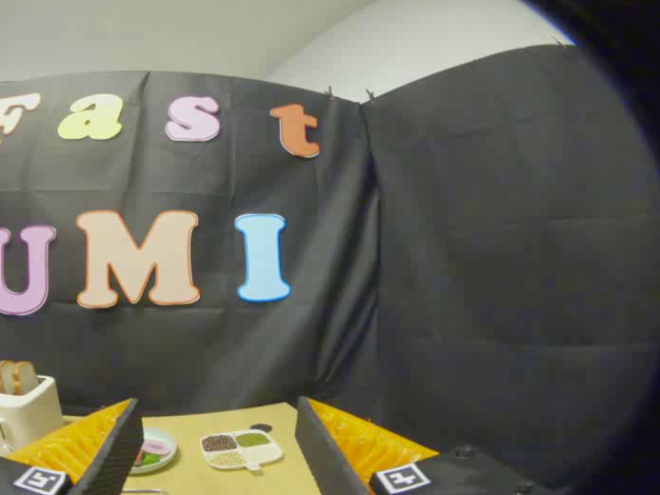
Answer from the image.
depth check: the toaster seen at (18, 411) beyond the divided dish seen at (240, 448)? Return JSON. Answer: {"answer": false}
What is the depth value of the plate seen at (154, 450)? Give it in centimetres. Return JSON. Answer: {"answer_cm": 40.8}
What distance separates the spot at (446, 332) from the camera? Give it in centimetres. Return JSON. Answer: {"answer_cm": 85.0}
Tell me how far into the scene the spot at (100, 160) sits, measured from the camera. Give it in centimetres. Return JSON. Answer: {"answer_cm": 73.7}
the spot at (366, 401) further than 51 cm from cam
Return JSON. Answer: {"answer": true}
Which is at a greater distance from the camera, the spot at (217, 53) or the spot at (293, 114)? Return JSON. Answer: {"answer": "spot at (217, 53)"}
